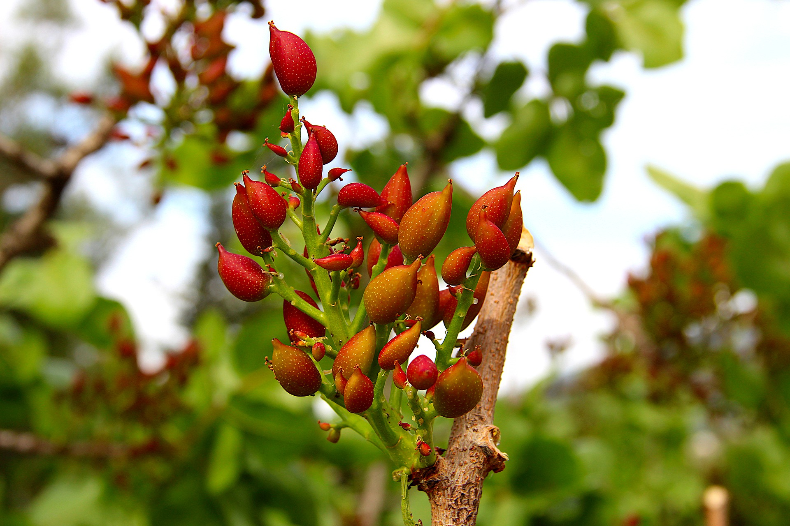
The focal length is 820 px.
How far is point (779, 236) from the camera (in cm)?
59.3
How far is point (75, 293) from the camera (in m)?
0.554
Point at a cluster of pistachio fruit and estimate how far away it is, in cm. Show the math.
Position in the image: (384, 293)
Edge pixels: (270, 22), (434, 457)
Size in pixels = sqrt((434 - 270)**2 + (457 - 22)**2) = 465 px
Actual size ~ 10.5 cm
Distance = focal length * actual size / size in pixels = 820 * 10.5 / 465 = 18.5 cm
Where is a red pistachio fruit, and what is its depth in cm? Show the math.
Position in the image: (426, 223)
Edge pixels: (405, 255), (452, 181)
Size in pixels = sqrt((452 - 405)**2 + (255 - 181)**2) = 88 px
Actual size ~ 1.9 cm
Distance = focal length * actual size / size in pixels = 820 * 1.9 / 88 = 17.7 cm
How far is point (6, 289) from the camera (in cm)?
57.2
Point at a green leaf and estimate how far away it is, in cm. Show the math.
Position in the image: (577, 162)
Edge pixels: (562, 126), (594, 199)
Size in pixels = sqrt((594 - 562)**2 + (199 - 126)**2) = 80 px
Actual size ~ 4.9 cm
Distance = focal length * actual size / size in pixels = 820 * 4.9 / 80 = 50.2 cm
